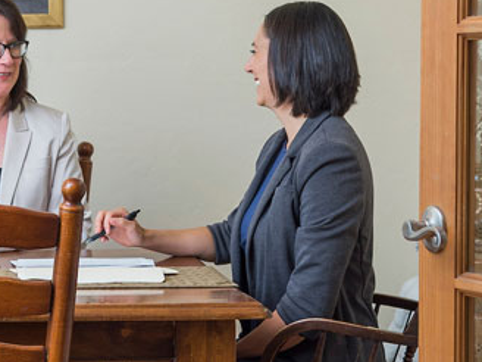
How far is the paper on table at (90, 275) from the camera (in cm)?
250.6
